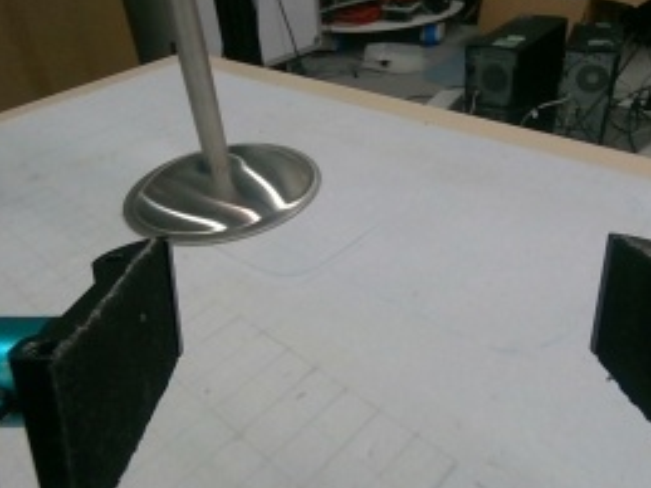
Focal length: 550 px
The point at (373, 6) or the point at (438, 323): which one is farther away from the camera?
point at (373, 6)

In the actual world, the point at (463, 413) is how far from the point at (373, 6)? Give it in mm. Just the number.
3073

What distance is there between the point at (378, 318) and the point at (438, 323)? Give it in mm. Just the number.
31

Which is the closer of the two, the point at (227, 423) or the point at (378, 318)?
point at (227, 423)

